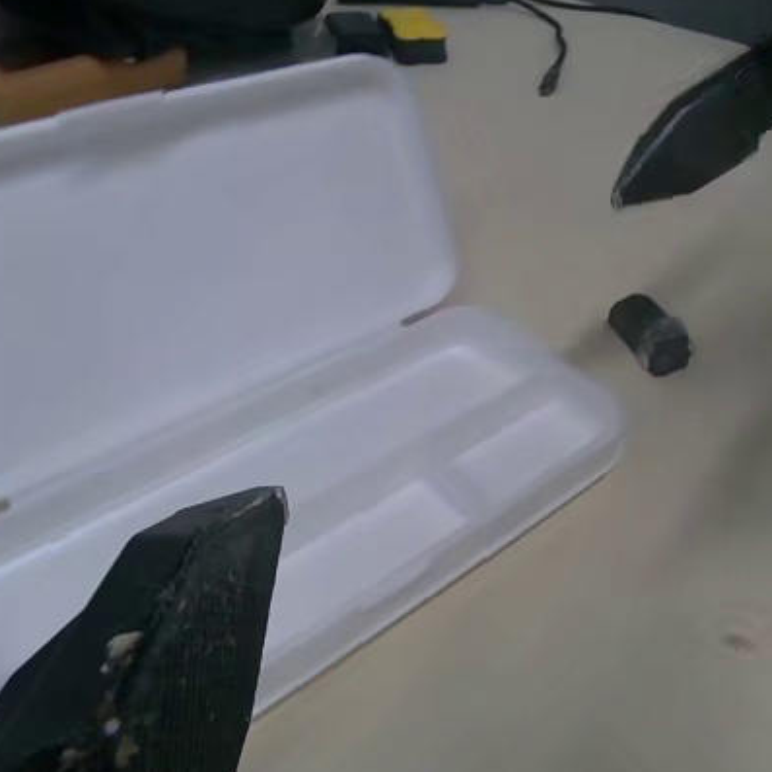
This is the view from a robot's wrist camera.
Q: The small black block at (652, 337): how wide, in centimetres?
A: 2.0 centimetres.
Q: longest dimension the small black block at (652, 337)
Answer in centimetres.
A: 3.6 centimetres.
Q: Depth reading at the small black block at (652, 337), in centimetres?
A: 28.8 centimetres.
